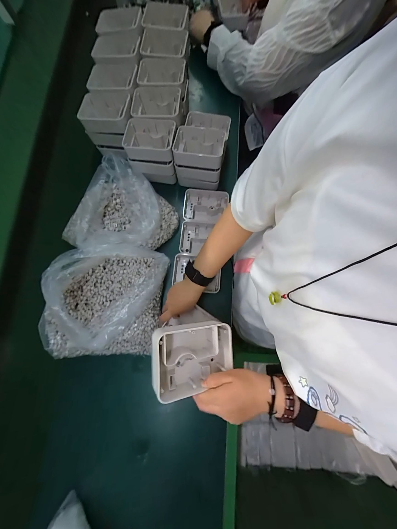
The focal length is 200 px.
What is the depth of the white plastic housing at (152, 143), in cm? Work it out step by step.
Edges: (122, 139), (174, 139)
True size ≈ 13.6 cm
Apparent size = 174 − 122 = 52 px
Distance from the camera = focal length × true size ÷ apparent size = 200 × 13.6 ÷ 52 = 52.3 cm
